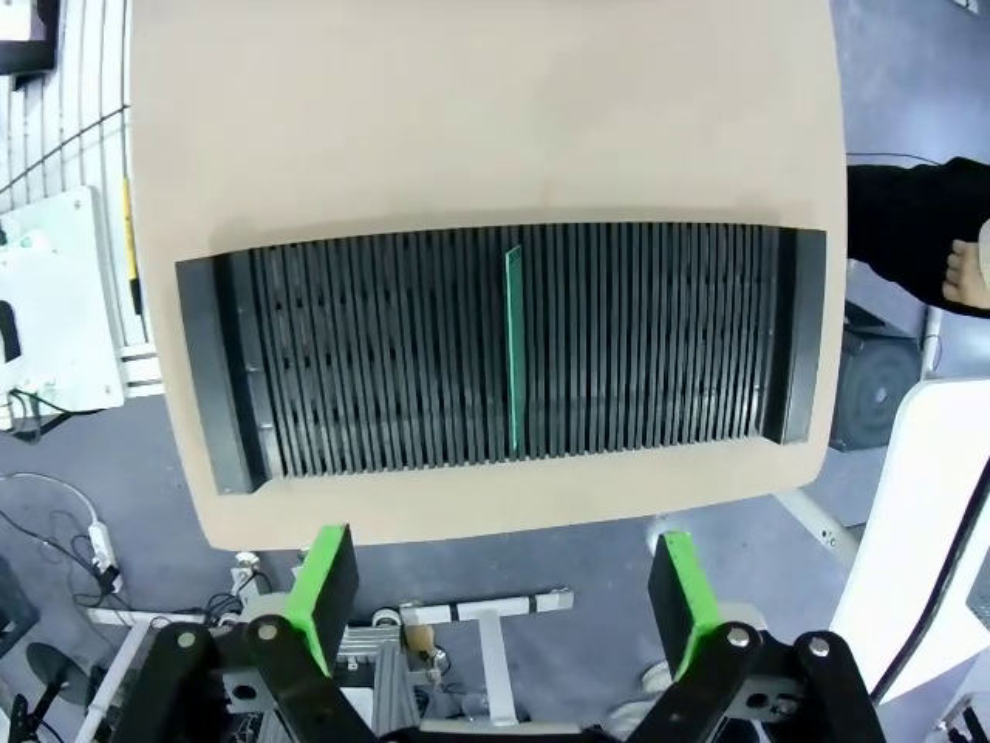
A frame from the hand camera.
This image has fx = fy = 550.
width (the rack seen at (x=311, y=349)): 7.1 inches
